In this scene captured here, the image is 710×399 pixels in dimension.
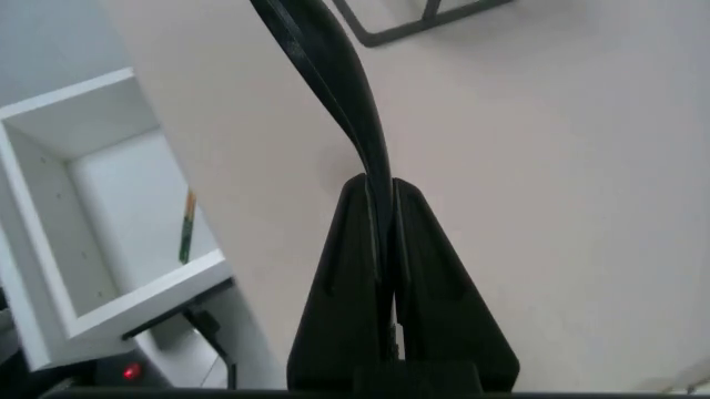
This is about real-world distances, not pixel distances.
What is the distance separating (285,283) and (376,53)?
0.175 m

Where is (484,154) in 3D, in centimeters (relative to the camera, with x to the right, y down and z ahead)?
(9.3, -3.1, 25.6)

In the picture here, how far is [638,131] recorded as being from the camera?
0.989ft

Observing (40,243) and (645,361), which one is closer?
(645,361)

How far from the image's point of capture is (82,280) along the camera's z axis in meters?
0.477

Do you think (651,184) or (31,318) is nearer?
(651,184)

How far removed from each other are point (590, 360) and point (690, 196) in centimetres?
17.7

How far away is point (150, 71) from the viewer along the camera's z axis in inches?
8.70

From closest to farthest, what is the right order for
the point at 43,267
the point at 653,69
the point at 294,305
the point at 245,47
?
the point at 294,305 → the point at 245,47 → the point at 653,69 → the point at 43,267

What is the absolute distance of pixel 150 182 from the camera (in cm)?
60.6

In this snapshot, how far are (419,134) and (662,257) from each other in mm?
201

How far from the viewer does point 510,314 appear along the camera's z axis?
0.218 meters

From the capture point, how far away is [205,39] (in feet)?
0.781

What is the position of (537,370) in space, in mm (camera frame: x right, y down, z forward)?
(108, 101, 210)

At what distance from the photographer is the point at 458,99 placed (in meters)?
0.268

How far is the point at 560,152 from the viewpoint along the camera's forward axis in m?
0.273

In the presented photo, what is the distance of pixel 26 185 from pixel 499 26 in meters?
0.584

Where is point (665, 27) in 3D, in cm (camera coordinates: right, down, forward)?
(31.7, -17.5, 36.4)

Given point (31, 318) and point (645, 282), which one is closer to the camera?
point (645, 282)

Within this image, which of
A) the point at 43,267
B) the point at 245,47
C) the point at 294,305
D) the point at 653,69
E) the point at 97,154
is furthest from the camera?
the point at 97,154

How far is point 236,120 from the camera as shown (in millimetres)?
223

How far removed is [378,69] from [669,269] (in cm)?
25.6

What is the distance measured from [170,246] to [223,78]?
0.437 metres
